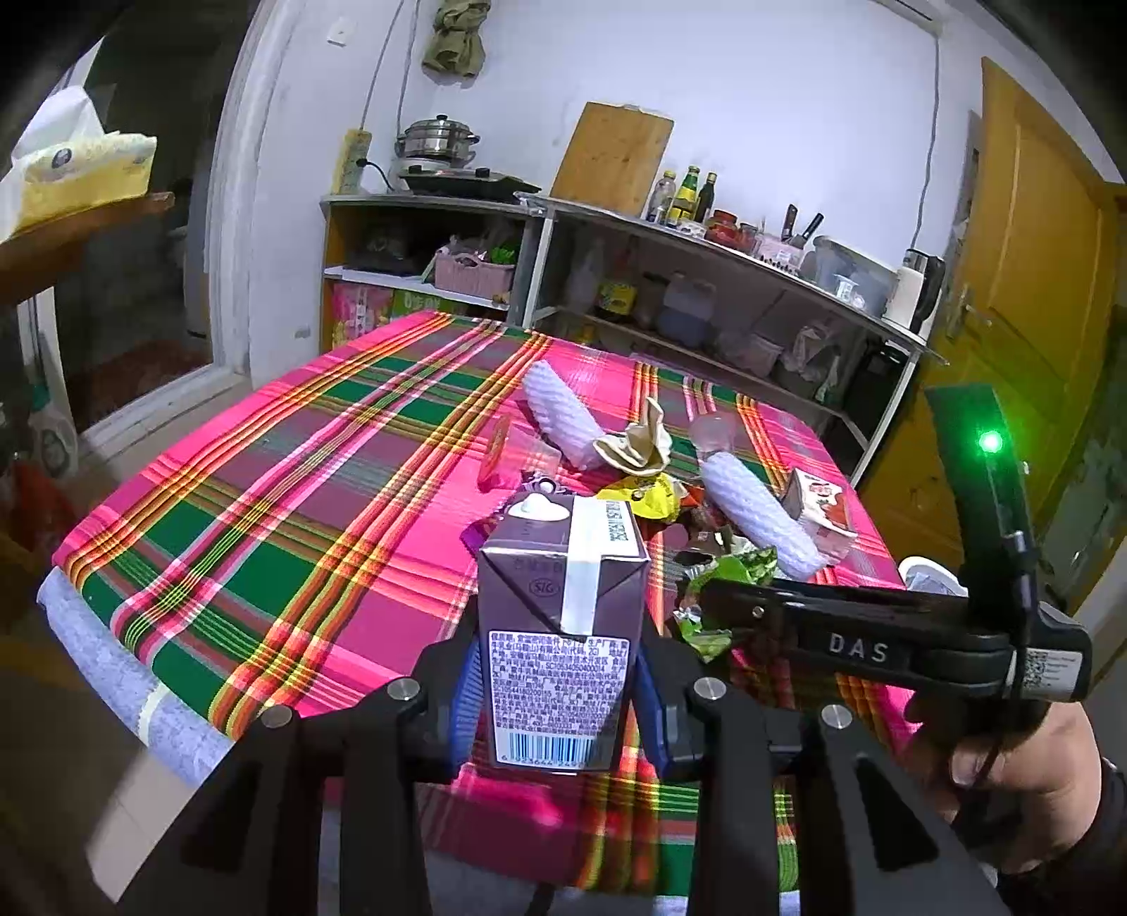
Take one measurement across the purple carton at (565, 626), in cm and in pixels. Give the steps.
Real size ~ 3.6 cm
Edge pixels: (479, 623), (641, 629)
Size in pixels = sqrt((641 - 479)**2 + (629 - 623)**2) = 162 px
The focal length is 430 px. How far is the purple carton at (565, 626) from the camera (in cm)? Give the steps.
Distance from the camera = focal length * real size / size in pixels = 430 * 3.6 / 162 = 9.6 cm
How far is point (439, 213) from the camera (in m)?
1.077
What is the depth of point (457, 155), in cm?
114.9
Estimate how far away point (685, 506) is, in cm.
27.0
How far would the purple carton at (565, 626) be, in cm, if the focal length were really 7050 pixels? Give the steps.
Distance from the camera = focal length * real size / size in pixels = 7050 * 3.6 / 162 = 156.7 cm
